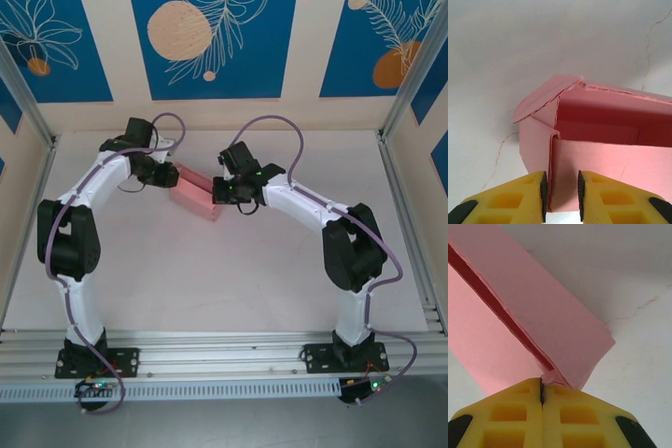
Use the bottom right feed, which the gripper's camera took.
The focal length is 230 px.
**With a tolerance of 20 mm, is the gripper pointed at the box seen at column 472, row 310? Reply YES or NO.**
NO

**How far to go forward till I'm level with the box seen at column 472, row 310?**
The box seen at column 472, row 310 is 36 mm ahead.

